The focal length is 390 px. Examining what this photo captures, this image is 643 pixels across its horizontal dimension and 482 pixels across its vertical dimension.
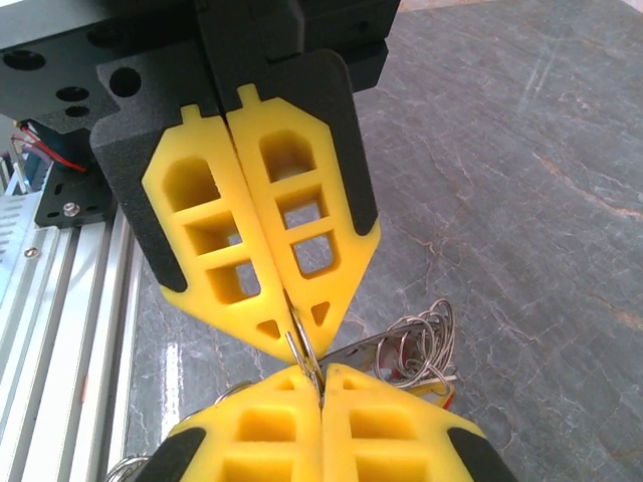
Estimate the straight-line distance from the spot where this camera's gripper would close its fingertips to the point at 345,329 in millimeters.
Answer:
198

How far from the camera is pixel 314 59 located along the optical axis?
0.257 ft

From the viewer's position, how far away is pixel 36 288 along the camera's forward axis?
32.2cm

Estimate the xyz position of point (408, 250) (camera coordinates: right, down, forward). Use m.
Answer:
(0.070, 0.011, 0.331)

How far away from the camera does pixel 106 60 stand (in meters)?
0.083

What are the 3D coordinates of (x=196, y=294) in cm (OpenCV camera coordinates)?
(-2.9, 1.3, 8.7)

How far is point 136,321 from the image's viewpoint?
29.9cm

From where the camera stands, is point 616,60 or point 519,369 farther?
point 616,60

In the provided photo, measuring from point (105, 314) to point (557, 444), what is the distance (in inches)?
12.85

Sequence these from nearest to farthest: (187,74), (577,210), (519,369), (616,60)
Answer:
(187,74) → (519,369) → (577,210) → (616,60)

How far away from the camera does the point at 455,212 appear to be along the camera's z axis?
1.162 feet

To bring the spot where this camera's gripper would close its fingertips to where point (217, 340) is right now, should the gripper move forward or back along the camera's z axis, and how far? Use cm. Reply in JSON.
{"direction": "forward", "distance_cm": 19.3}

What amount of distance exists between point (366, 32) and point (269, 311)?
8.3 cm

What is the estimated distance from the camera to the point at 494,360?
27.0 cm

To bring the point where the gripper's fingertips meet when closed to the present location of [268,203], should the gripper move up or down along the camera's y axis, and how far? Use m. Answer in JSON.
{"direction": "up", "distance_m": 0.043}

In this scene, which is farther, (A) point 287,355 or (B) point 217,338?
(B) point 217,338

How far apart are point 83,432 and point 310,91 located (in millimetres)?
280

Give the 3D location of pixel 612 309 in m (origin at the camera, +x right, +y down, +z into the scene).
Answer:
(0.213, 0.054, 0.289)

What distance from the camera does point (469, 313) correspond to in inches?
11.50

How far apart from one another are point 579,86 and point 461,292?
34.5 centimetres

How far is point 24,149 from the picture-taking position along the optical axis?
1.337ft

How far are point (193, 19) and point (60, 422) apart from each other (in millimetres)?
286

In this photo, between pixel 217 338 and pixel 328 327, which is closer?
pixel 328 327

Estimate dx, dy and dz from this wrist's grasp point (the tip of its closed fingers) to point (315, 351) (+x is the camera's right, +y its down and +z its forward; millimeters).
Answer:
(-3, -7, 3)

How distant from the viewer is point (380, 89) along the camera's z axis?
18.96 inches

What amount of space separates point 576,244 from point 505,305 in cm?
9.3

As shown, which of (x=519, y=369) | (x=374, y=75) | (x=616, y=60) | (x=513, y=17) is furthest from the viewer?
(x=513, y=17)
